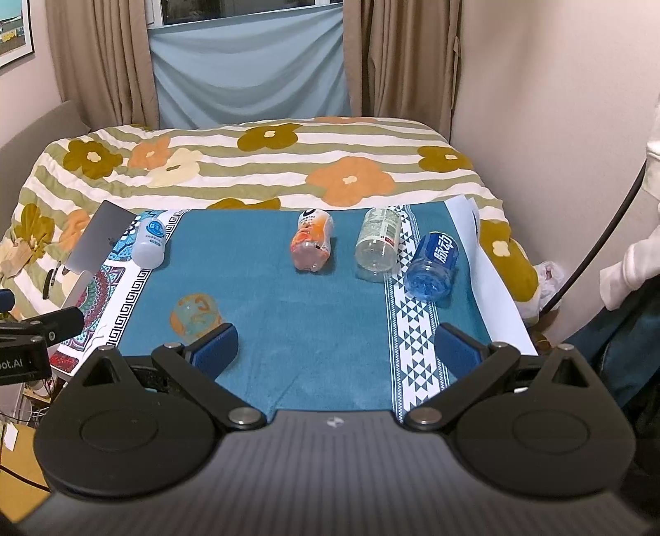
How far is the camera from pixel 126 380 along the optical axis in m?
0.062

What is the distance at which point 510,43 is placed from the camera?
79.0 cm

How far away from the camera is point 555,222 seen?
30.22 inches

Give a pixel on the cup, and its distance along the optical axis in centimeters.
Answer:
(194, 315), 32.8 centimeters

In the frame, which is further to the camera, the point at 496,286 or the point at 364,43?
the point at 364,43

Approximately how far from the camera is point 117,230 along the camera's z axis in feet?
2.490

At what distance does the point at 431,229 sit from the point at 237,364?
39.4 cm

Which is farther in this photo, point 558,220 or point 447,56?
point 447,56

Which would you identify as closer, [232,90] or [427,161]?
[427,161]

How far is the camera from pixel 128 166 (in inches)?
45.25

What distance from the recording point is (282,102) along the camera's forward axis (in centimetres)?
158.6

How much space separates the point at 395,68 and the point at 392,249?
1336 mm

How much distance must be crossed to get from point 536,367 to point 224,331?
11.4cm

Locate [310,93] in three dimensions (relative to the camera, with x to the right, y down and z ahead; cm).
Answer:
(-12.7, -89.5, 156.7)

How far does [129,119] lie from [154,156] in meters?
0.534

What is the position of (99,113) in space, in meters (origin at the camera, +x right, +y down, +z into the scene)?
(-1.371, -0.817, 1.272)

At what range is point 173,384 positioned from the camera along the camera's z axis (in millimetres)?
69

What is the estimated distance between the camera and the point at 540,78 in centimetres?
70.3
